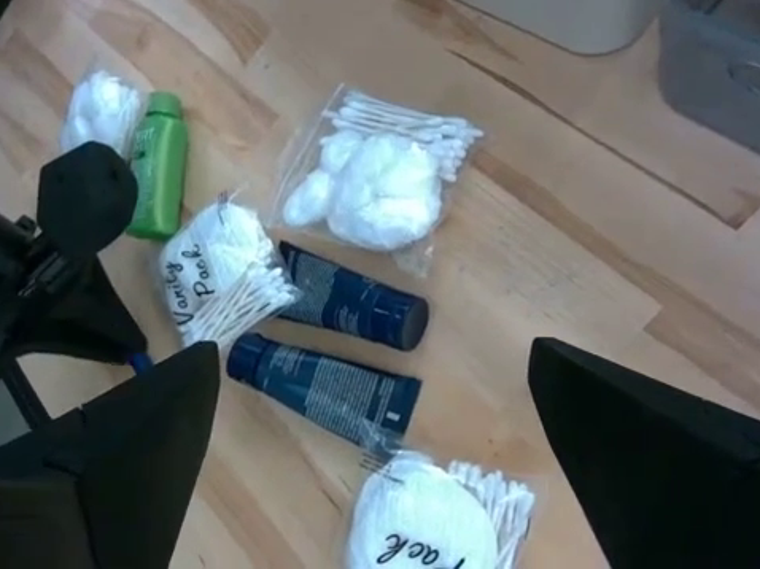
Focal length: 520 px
**Question:** Tell me which way the grey bin at <756, 50> should move sideways to be centred in the frame.
a. left
b. right
**Answer:** a.

**Question:** Across the image, toward the green bottle, which way does the grey bin at <756, 50> need to go? Left or right?
a. left
b. right
**Answer:** a.

**Question:** To get the grey bin at <756, 50> over to the green bottle, would it have to move closer to the camera or farther from the camera?
a. closer
b. farther
**Answer:** b.

